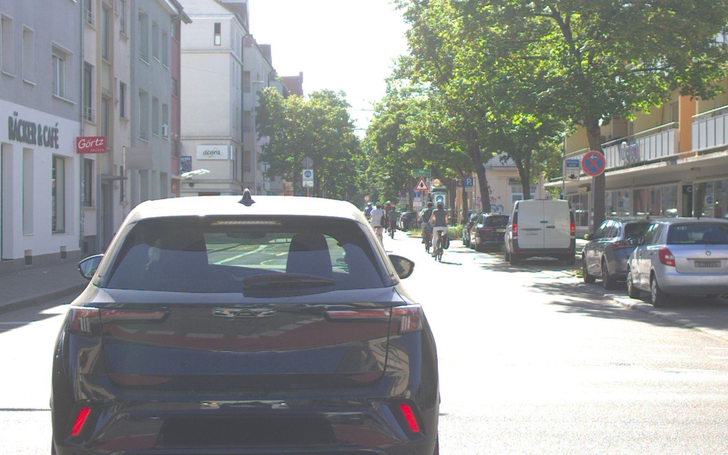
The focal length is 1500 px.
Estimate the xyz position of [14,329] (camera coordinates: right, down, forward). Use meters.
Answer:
(-4.79, 1.38, 20.50)

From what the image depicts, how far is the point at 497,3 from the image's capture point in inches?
1340

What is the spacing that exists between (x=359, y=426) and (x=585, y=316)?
16.6m

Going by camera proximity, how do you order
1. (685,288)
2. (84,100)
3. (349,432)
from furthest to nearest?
(84,100)
(685,288)
(349,432)

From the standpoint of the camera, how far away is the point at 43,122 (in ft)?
117

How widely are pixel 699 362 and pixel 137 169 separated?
119ft

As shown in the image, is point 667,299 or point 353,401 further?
point 667,299

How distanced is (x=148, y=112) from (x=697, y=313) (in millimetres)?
32416

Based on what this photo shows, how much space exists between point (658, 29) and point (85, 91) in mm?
16843

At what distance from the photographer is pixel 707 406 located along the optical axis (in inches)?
446

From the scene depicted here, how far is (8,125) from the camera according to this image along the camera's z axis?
3254 cm

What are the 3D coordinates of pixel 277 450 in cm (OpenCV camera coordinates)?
(-36, 93, 628)

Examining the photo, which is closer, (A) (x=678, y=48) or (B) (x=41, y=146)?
(A) (x=678, y=48)

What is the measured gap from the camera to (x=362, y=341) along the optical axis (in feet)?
21.3

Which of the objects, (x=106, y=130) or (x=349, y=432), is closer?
(x=349, y=432)

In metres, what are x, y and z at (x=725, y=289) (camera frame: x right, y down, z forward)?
(5.93, 1.01, 24.59)

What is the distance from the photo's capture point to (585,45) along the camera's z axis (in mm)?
35174

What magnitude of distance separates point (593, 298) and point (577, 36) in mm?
10582

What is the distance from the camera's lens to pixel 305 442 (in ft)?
21.1

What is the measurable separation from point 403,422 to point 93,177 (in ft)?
120

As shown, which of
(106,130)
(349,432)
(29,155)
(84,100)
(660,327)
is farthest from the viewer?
(106,130)

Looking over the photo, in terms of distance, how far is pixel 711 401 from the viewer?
1170cm

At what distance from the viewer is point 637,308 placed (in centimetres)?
2568
